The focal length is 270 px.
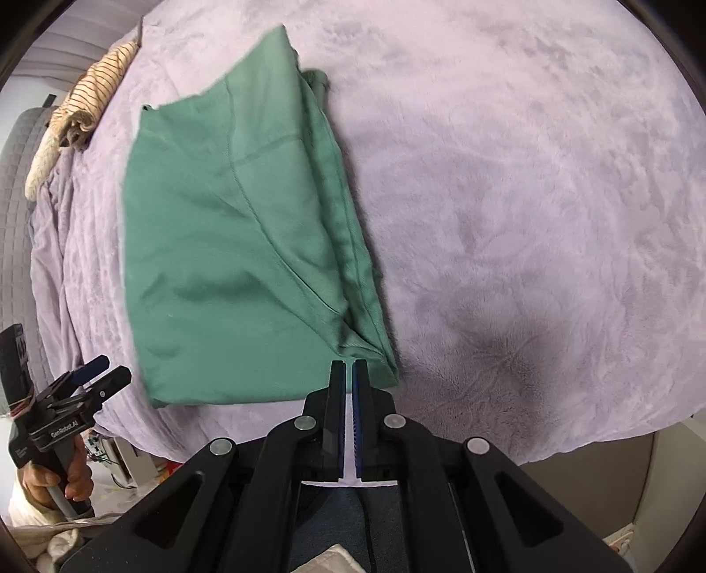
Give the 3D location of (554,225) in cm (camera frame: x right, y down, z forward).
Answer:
(11.9, -4.3, 11.9)

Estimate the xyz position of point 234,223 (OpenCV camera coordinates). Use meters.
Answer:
(-0.071, -0.048, 0.156)

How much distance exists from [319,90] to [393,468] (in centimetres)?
22.8

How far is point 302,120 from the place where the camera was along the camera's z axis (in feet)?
0.429

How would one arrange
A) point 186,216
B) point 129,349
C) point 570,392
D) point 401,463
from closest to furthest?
point 401,463 < point 570,392 < point 186,216 < point 129,349

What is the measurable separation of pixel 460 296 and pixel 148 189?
26.2 centimetres

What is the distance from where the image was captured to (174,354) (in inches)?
7.39

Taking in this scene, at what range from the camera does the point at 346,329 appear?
146 millimetres

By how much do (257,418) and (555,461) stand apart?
0.758ft

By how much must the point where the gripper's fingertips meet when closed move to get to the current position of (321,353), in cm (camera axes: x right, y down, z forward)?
(-1.7, -0.5, 2.9)

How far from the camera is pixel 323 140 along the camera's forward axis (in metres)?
0.140

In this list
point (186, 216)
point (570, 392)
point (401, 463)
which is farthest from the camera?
point (186, 216)

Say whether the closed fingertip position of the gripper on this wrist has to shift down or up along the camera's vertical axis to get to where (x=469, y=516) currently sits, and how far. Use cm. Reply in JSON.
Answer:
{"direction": "down", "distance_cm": 2.0}

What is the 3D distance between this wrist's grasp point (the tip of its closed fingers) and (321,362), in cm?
3.4

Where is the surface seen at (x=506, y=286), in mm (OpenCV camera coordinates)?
(87, -8, 131)

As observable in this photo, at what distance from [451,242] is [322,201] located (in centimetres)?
7.4

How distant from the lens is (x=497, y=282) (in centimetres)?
13.3

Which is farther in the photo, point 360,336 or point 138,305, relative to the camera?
point 138,305

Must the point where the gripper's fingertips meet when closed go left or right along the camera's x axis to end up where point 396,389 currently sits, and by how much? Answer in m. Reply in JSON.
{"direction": "right", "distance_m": 0.028}

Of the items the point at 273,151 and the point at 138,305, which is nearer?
the point at 273,151

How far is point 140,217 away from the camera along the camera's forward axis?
187mm

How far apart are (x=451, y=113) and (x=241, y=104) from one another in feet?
0.470

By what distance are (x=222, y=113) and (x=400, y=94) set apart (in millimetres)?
135

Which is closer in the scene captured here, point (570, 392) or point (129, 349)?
point (570, 392)

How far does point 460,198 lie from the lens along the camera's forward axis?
13.8 cm

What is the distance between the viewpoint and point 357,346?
147 mm

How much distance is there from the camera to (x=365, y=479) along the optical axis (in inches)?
2.57
